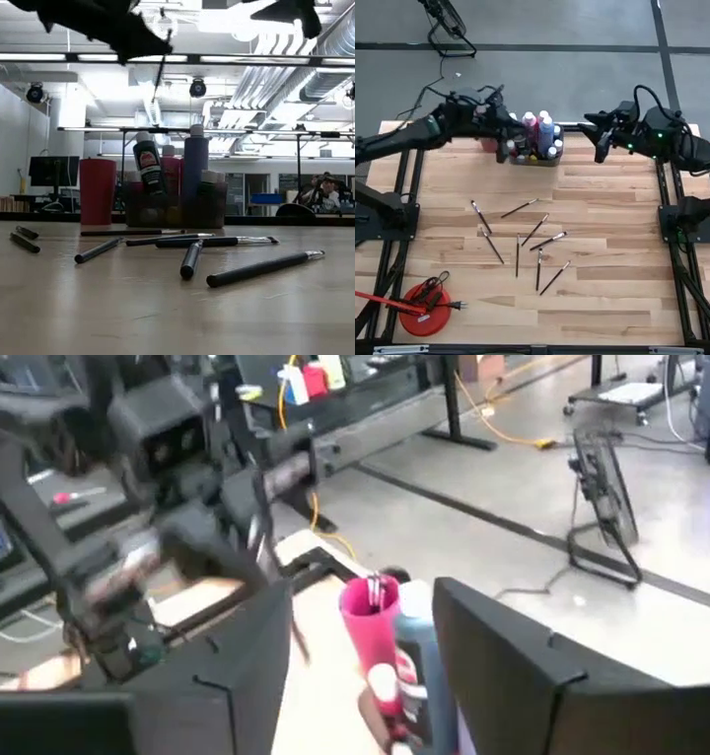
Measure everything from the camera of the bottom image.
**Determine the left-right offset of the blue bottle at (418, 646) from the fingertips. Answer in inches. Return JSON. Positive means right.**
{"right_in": 2.7}

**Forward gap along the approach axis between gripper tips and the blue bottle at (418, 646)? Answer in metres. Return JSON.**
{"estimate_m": 0.226}

